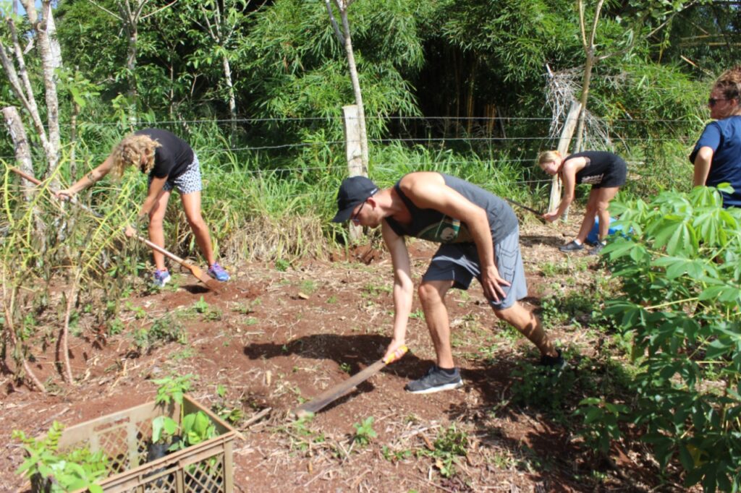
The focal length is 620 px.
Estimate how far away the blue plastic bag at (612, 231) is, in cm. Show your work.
Edges: (587, 242), (620, 224)
True size ~ 38.9 cm
Size in pixels = sqrt((620 - 587)**2 + (242 - 224)**2) = 38 px
Depth = focal length * true size / size in pixels = 620 * 38.9 / 38 = 634.7 cm
